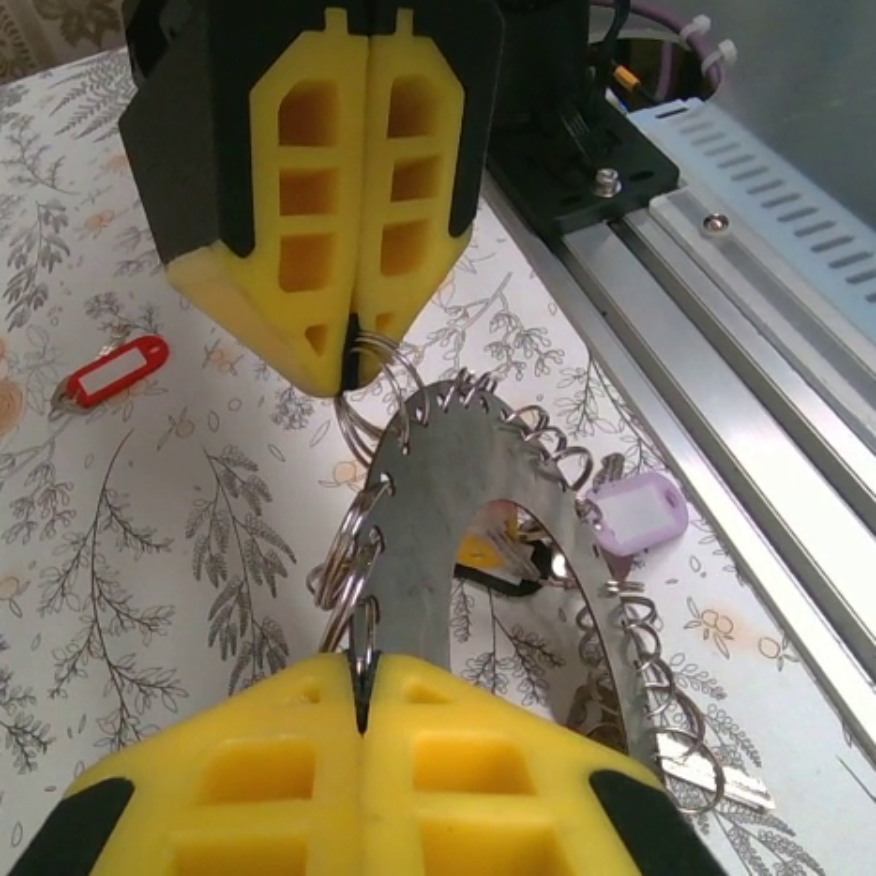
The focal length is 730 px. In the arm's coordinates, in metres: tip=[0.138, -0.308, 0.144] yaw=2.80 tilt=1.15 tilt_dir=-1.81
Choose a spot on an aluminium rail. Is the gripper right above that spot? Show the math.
Aluminium rail: pixel (755, 297)
Where the gripper would land: (466, 860)
Gap right in the image ≈ 0.134 m
Gap up in the image ≈ 0.189 m
Image right, in the arm's axes = (cos(yaw), sin(yaw)) = (cos(2.80), sin(2.80)) = (-0.942, 0.335)
Image up, in the arm's axes = (-sin(yaw), cos(yaw)) = (-0.335, -0.942)
Move = gap right × image right + gap up × image up = 0.134 × (-0.942, 0.335) + 0.189 × (-0.335, -0.942) = (-0.190, -0.133) m
Target = tip + move = (0.138, -0.308) + (-0.190, -0.133) = (-0.052, -0.441) m
Length of the move = √((-0.190)² + (-0.133)²) = 0.232 m
Lined up (within 0.02 m)? 0.232 ≥ 0.02, so no
